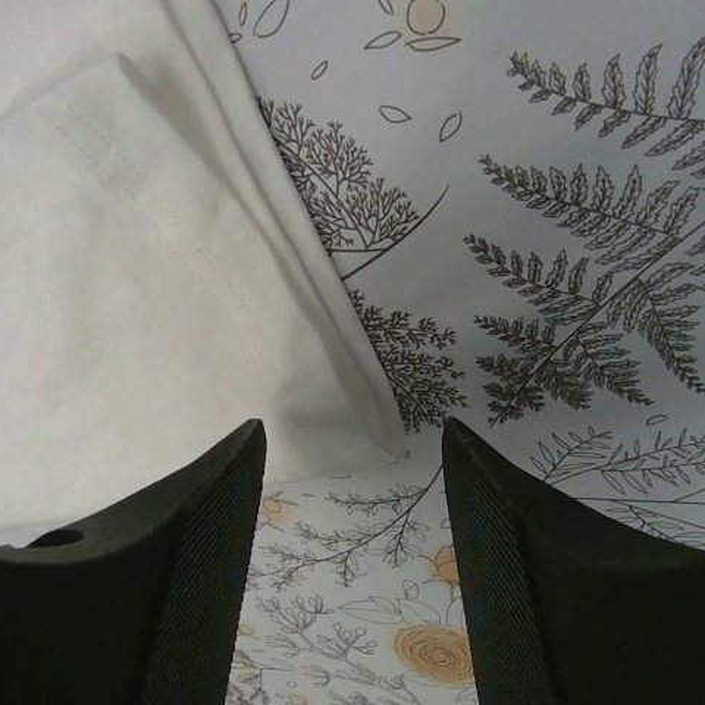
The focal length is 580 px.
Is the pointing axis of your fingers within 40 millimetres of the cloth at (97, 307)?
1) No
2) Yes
1
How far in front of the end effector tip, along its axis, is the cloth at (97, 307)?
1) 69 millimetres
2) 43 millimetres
2
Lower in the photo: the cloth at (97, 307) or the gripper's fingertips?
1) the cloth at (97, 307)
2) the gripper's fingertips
2
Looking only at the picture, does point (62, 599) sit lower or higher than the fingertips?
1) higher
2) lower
2
